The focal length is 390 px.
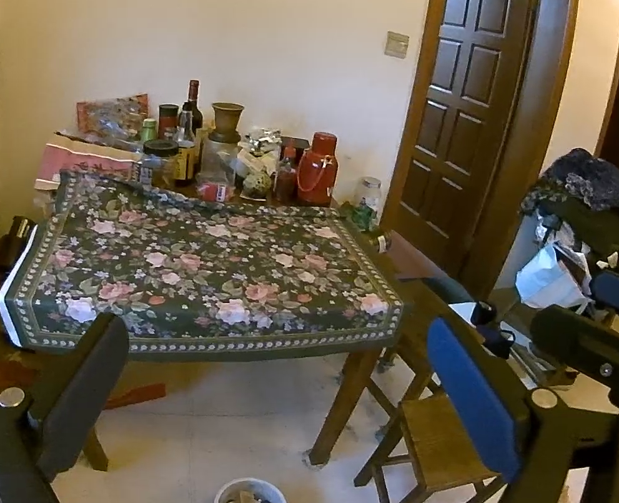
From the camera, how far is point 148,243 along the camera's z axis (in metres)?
0.737

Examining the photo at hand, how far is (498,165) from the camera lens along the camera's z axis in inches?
73.78

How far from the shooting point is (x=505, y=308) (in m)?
1.906

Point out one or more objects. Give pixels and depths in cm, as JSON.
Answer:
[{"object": "dark floral cloth", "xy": [202, 270], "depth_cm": 70.0}]

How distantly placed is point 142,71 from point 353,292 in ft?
3.005

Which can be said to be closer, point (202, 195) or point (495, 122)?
point (202, 195)

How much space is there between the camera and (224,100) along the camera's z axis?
3.743ft

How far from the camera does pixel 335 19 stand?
1.084 meters

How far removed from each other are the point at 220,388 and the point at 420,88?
1307mm

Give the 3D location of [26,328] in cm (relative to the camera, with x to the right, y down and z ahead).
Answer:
(-48.7, 15.0, 52.9)

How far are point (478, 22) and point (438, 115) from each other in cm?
64.4

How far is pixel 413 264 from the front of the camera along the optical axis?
2339 mm

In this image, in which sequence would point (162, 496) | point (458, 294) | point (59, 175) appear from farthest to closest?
1. point (458, 294)
2. point (162, 496)
3. point (59, 175)

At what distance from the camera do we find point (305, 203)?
1032 millimetres

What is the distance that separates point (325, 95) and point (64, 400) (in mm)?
1284

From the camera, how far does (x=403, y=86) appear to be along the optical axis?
127.0 centimetres

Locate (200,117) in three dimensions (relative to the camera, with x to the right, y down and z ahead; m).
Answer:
(-0.305, -0.373, 0.999)

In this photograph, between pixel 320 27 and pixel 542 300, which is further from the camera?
pixel 542 300
